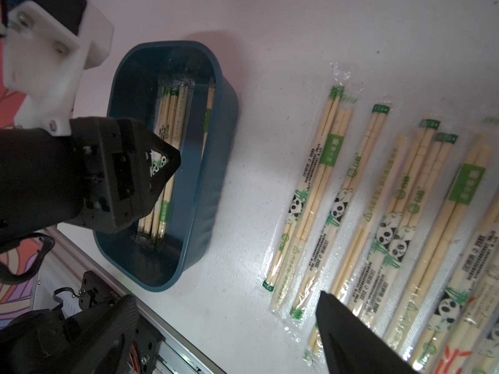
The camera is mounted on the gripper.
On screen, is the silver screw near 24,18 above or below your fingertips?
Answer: above
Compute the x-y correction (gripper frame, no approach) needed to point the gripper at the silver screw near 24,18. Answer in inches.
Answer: 4.6 left, then 4.5 up
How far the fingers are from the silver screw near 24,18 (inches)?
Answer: 7.1
